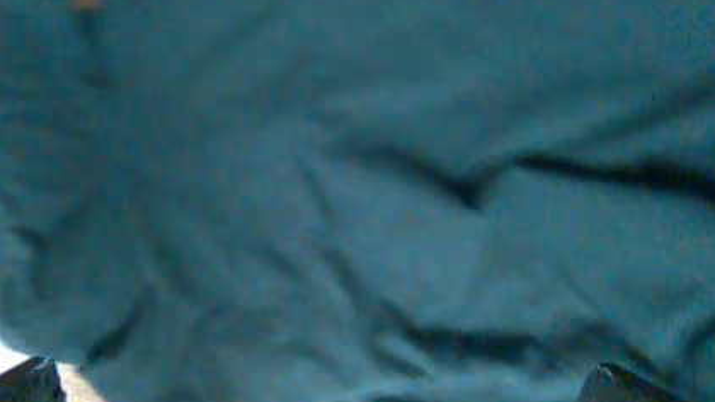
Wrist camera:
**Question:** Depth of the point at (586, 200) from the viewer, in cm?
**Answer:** Roughly 38.2 cm.

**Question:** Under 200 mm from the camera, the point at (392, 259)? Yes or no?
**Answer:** no

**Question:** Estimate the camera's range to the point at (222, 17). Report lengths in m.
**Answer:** I'd say 0.371 m.

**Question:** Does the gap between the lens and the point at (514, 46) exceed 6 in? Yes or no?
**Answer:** yes

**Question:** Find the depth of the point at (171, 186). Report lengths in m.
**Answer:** Its depth is about 0.382 m.

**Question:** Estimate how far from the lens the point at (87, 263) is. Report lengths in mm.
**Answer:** Estimated at 387 mm.

